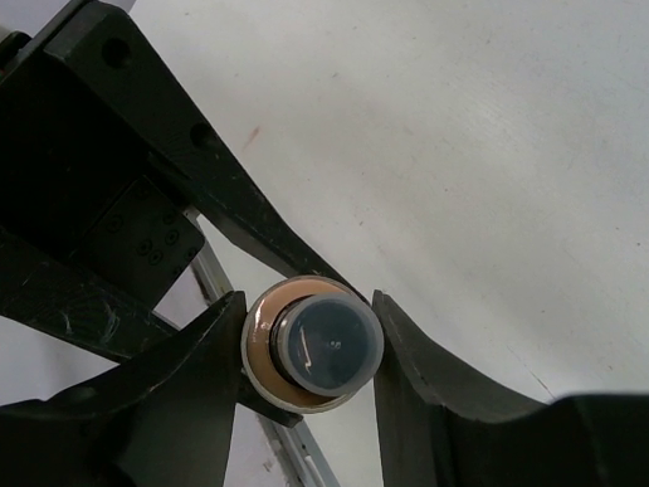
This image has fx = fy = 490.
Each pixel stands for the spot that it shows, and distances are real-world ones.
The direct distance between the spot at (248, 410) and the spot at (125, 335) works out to 29.0 cm.
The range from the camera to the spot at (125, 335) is 14.3 cm.
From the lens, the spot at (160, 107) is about 14.3 cm away.
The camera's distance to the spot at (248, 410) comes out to 41.0 cm.
